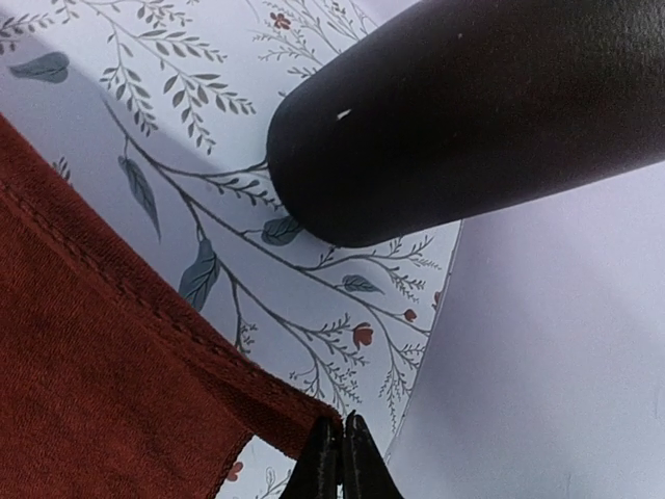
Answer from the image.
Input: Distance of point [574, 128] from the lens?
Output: About 7.8 cm.
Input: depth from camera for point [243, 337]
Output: About 15.8 cm.
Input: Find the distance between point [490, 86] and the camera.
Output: About 8.5 cm.
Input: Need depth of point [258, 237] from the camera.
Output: About 16.9 cm.
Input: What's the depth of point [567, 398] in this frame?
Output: About 17.6 cm.
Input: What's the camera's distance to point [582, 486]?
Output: About 13.6 cm.
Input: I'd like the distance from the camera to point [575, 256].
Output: About 22.7 cm.
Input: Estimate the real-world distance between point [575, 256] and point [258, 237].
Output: About 22.8 cm.
